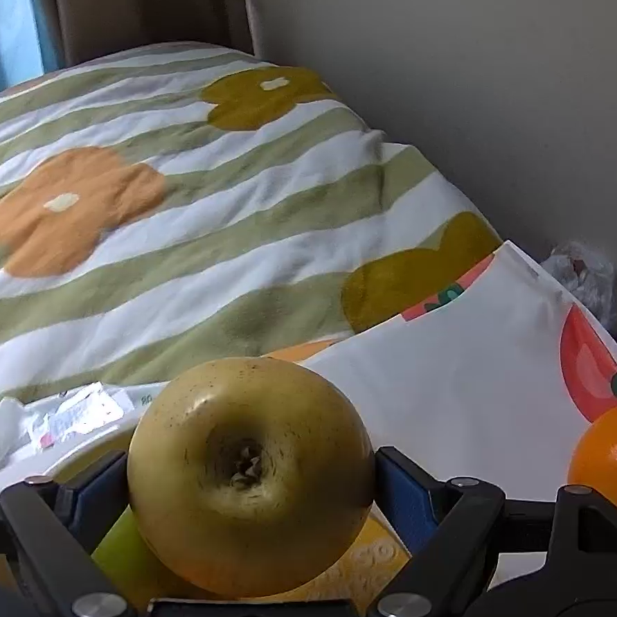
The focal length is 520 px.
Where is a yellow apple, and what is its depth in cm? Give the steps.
Pixel: (251, 459)
Edge pixels: (129, 487), (373, 465)
Apparent span = √((373 - 129)² + (487 - 465)²) = 245 px
True span ≈ 6.2 cm
Depth = focal length × true span / apparent span = 520 × 6.2 / 245 = 13.2 cm
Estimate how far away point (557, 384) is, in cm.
23.8
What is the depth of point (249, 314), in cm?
51.1
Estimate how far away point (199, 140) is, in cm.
74.3
